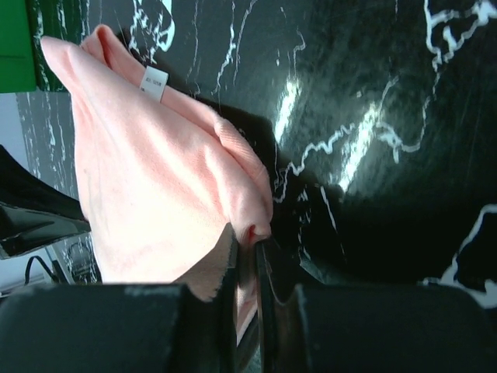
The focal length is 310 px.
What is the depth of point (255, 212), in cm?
13.4
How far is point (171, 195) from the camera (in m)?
0.170
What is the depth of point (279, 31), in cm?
12.0
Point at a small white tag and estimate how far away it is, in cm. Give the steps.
Location: (154, 81)
Opposite edges: (149, 95), (158, 70)
Span in pixels = √((158 − 149)² + (95 − 70)²) = 27 px
Actual span ≈ 1.7 cm
Depth = focal length × actual span ÷ span in pixels = 310 × 1.7 ÷ 27 = 19.5 cm
